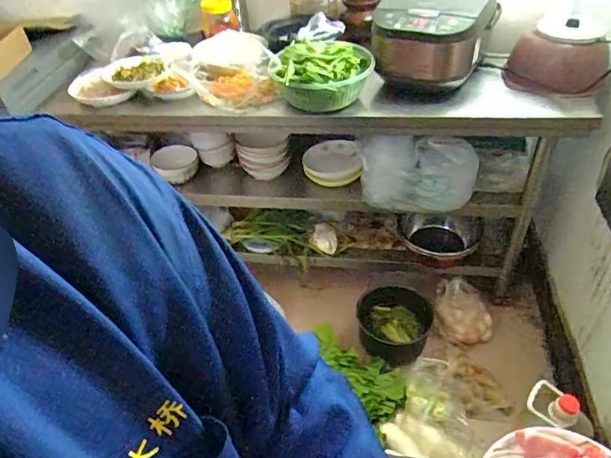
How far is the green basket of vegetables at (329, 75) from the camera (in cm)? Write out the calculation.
Endpoints: (271, 71), (373, 70)
True size ≈ 25.1 cm
Size in the image = sqrt((373 - 271)^2 + (71 - 70)^2) = 102 px
Focal length ≈ 470 px
Depth = focal length * true size / size in the image = 470 * 25.1 / 102 = 115.7 cm
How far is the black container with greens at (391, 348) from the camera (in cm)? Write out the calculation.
Endpoints: (394, 285), (394, 367)
True size ≈ 27.1 cm
Size in the image = 367 - 285 = 82 px
Depth = focal length * true size / size in the image = 470 * 27.1 / 82 = 155.3 cm
